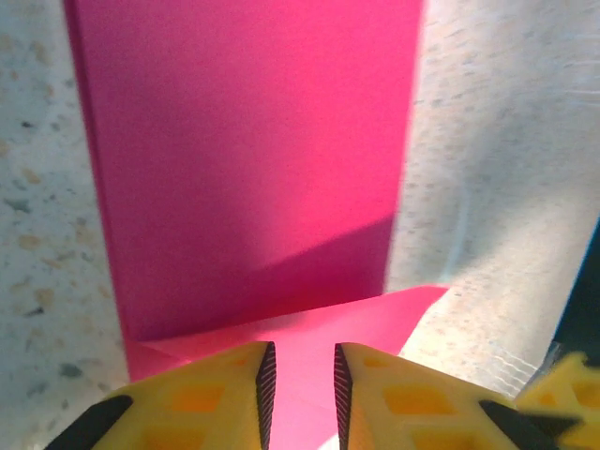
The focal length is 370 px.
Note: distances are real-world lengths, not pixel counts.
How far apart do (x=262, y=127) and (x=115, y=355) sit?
6.2cm

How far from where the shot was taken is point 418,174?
14.1cm

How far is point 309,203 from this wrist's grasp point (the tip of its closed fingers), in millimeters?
42

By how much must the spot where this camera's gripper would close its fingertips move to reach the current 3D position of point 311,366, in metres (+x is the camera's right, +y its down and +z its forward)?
(0.003, 0.018, 0.042)

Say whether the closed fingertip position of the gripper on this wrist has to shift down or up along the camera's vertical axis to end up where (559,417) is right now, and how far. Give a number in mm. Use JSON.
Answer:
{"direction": "down", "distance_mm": 27}

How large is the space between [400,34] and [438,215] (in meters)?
0.082

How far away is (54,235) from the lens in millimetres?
66

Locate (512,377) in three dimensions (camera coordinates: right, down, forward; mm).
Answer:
(238, 171, 404)

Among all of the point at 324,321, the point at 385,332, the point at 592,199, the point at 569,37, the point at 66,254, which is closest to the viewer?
the point at 66,254

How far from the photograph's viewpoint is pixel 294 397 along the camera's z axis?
0.442 ft

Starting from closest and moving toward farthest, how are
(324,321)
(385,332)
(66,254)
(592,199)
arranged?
(66,254) → (324,321) → (385,332) → (592,199)

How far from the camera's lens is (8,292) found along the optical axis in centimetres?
6.4

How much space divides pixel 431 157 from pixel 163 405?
12.5 cm

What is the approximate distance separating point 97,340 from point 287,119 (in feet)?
0.218

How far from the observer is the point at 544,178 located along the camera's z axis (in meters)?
0.253

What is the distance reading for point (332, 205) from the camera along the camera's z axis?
0.370 feet

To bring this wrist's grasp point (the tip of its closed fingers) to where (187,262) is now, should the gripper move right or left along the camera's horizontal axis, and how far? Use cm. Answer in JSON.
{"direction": "left", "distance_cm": 2.7}

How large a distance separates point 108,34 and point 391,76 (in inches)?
3.18

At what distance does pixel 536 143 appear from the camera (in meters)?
0.220

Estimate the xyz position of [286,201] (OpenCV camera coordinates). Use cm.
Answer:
(-0.4, -0.6, 10.0)

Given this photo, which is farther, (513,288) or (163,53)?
(513,288)

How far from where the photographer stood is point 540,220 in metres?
0.281

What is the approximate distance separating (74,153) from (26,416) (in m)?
0.054

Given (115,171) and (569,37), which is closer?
(115,171)

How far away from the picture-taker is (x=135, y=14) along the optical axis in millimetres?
63

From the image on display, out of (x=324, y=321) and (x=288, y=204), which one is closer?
(x=288, y=204)

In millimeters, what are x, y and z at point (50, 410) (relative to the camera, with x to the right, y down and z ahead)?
(-52, 38, 75)
